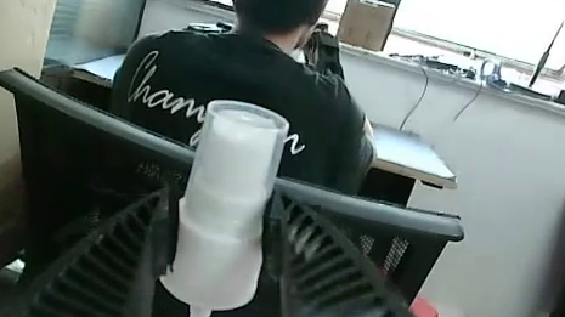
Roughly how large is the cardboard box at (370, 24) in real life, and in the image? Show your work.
True span ≈ 17.3 cm
Edges: (342, 18), (390, 29)
Apparent span = sqrt((390 - 342)^2 + (29 - 18)^2) = 49 px
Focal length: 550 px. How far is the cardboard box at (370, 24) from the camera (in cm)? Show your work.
Distance from the camera = focal length * true span / apparent span = 550 * 17.3 / 49 = 194.2 cm
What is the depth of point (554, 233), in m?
1.91
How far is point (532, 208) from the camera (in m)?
1.92
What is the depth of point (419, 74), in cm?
193.7
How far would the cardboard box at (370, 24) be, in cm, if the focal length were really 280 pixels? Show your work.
Distance from the camera = focal length * true span / apparent span = 280 * 17.3 / 49 = 98.9 cm
